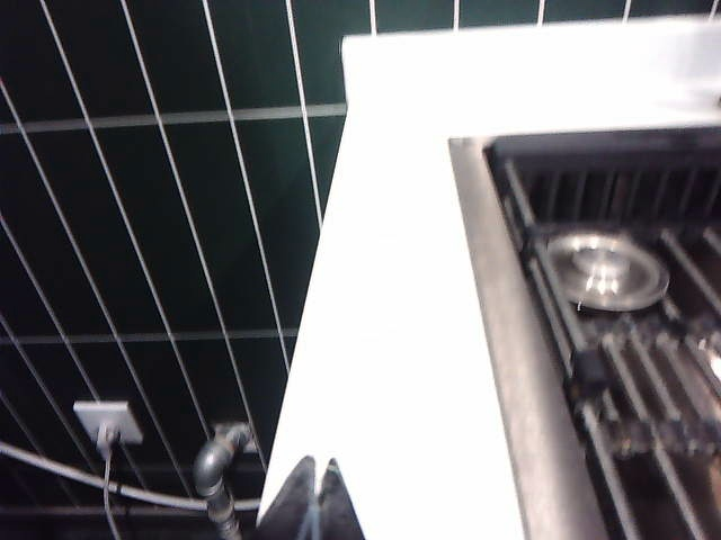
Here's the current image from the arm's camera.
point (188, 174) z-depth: 58 centimetres
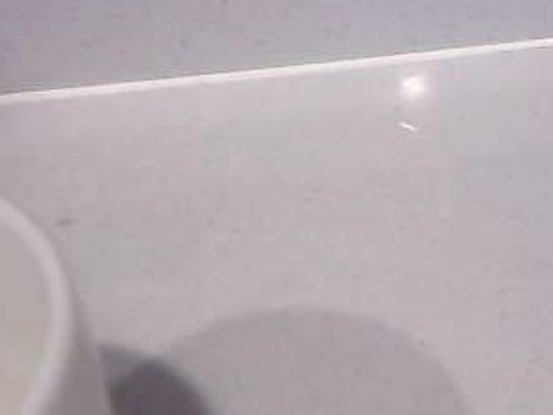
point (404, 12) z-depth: 35 centimetres
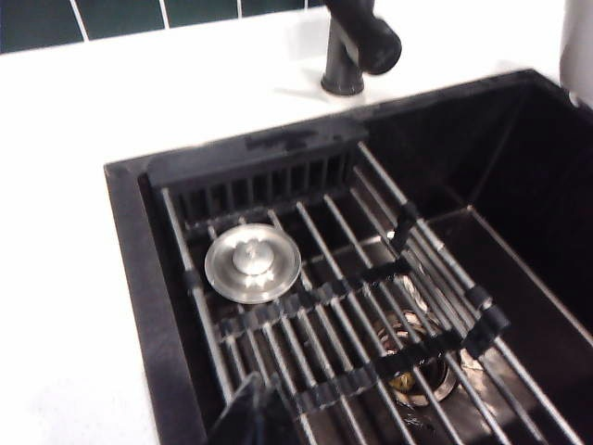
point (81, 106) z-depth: 43 centimetres
